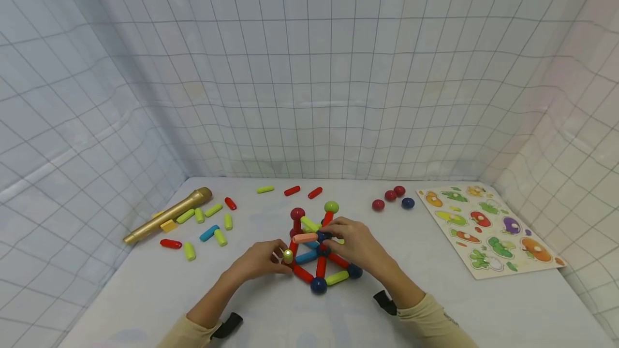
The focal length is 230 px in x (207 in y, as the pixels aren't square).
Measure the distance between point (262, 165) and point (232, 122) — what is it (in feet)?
0.578

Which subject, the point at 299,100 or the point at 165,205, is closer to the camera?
the point at 299,100

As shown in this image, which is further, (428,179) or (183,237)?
(428,179)

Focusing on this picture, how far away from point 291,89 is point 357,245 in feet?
1.324

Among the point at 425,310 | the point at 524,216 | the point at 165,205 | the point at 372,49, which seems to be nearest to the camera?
the point at 425,310

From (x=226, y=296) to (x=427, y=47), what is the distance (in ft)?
2.133

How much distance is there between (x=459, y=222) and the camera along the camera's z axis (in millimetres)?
620

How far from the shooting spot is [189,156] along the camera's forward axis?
71.5cm

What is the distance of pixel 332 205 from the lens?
53.6 cm

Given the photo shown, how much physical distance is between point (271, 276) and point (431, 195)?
20.32 inches

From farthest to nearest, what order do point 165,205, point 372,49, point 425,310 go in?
point 165,205 → point 372,49 → point 425,310

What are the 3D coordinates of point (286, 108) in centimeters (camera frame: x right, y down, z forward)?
(-8.2, -18.2, 57.4)

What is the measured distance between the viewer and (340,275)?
19.40 inches

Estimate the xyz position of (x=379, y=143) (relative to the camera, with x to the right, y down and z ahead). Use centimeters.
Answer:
(16.8, -9.6, 64.4)

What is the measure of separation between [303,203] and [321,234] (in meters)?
0.218

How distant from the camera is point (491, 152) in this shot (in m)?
0.661

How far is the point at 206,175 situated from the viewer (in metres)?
0.773

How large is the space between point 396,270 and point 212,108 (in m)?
0.577

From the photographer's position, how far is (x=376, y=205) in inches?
25.80

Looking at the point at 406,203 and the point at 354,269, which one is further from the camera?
the point at 406,203

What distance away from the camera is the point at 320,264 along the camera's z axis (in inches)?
20.63

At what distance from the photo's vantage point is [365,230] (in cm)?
41.5

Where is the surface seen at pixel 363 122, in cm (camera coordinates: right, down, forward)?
(11.5, -14.9, 60.1)
